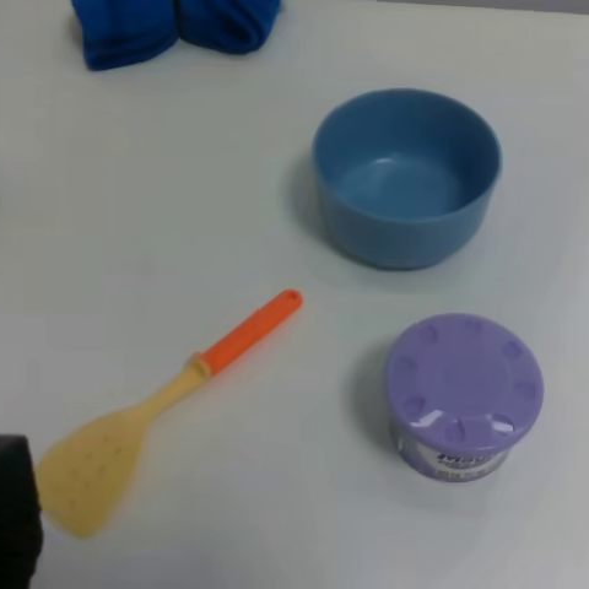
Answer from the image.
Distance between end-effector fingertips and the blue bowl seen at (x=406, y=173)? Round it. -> around 40cm
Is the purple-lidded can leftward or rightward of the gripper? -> right
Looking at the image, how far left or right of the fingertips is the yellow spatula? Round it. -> 9cm left
